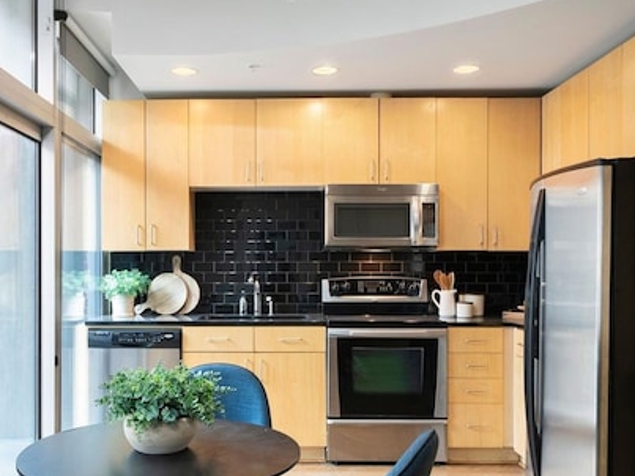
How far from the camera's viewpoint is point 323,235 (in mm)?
4560

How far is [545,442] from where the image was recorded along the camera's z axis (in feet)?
9.53

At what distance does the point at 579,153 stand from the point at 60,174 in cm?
296

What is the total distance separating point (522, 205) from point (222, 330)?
7.06 ft

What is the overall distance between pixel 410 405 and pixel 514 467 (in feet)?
2.49

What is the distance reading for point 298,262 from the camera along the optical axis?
4.52 meters

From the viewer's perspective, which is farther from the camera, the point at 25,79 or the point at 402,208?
the point at 402,208

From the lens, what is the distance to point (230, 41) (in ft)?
11.3

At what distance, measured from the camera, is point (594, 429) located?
99.1 inches

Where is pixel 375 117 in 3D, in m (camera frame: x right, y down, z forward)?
(0.38, -0.81, 4.28)

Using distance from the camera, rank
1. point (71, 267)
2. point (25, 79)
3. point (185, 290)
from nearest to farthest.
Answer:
point (25, 79), point (71, 267), point (185, 290)

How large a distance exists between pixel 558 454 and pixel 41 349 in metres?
2.63

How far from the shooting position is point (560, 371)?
9.08ft

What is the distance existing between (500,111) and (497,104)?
0.05 meters

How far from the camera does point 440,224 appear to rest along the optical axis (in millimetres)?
4293

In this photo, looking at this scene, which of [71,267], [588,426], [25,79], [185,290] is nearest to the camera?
[588,426]

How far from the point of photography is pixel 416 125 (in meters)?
4.30

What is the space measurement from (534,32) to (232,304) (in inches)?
101

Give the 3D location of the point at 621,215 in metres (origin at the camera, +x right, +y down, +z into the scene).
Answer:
(1.16, -0.08, 2.51)

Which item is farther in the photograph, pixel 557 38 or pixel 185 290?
pixel 185 290

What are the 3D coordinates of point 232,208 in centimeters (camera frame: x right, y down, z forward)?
(-62, -21, 449)

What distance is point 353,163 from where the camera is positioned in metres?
4.26

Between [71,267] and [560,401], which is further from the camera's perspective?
[71,267]
